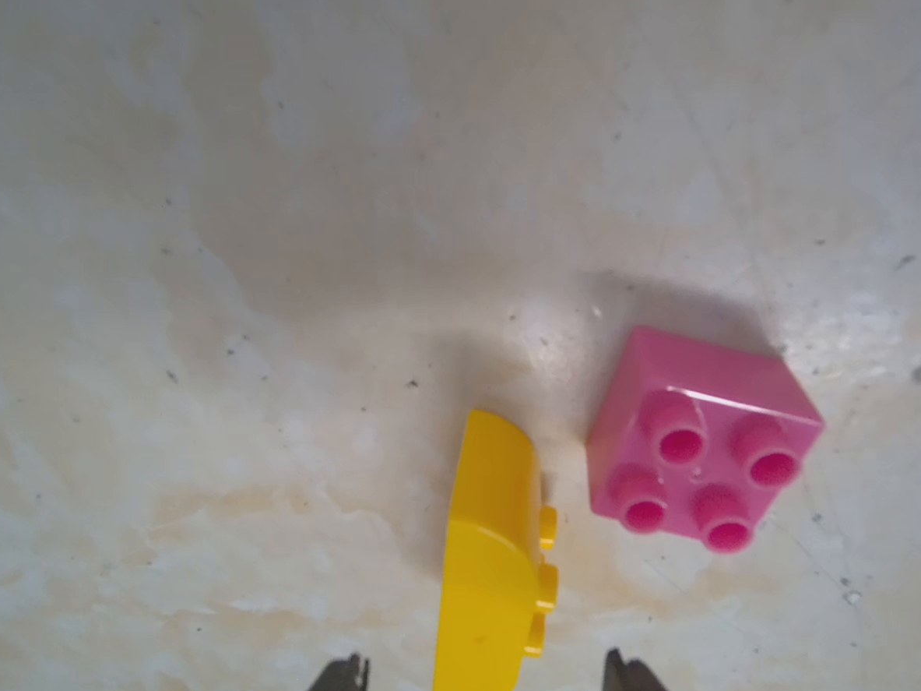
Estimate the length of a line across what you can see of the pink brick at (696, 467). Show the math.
Real size ≈ 3.5 cm
Edge pixels: (680, 535), (727, 348)
Apparent size = √((727 - 680)² + (535 - 348)²) = 193 px
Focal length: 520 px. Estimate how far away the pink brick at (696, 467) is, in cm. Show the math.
Depth = focal length × real size / apparent size = 520 × 3.5 / 193 = 9.4 cm
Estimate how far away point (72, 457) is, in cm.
13.8
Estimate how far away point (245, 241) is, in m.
0.099
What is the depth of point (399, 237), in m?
0.095
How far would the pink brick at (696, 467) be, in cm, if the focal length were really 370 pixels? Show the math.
Depth = focal length × real size / apparent size = 370 × 3.5 / 193 = 6.7 cm
